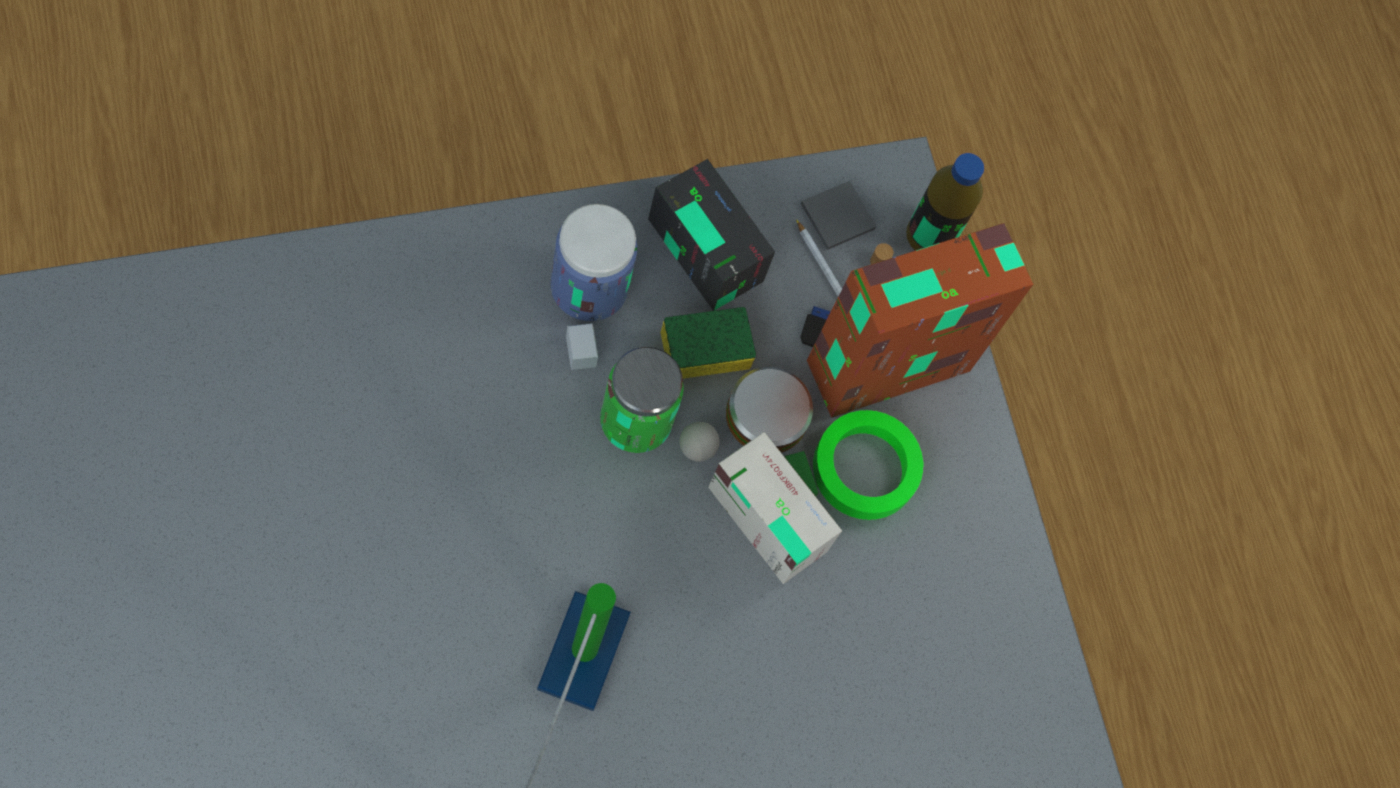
Query: How much distance separates the camera from the jar seen at x=641, y=399? Use meters.
Result: 1.75 m from the camera.
Query: Is the pencil seen at x=819, y=259 in excess of 3 m from the lens?
Result: No.
Query: which one closer to camera, the block seen at x=581, y=346 or point x=1180, y=547?
Result: Closer: the block seen at x=581, y=346
Query: Which is nearer to us in this shot, point x=65, y=17 or point x=818, y=208?
Result: Point x=818, y=208 is nearer.
Query: I'd like the distance from the camera to point x=565, y=654. Use meters.
Result: Close to 1.76 m.
Query: Distance, the jar seen at x=641, y=399 to the pencil seen at x=819, y=259? Use meters.
Result: Best guess: 0.31 m.
